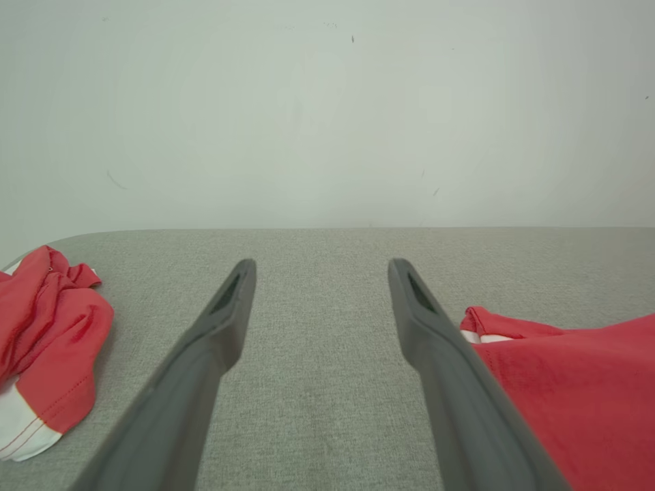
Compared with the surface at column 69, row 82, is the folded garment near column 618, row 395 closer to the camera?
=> Yes.
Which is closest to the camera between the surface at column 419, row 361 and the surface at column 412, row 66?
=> surface at column 419, row 361
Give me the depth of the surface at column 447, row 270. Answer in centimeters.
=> 35.7
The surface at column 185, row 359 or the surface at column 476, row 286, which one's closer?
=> surface at column 185, row 359
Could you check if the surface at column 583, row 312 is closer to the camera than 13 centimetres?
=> No.
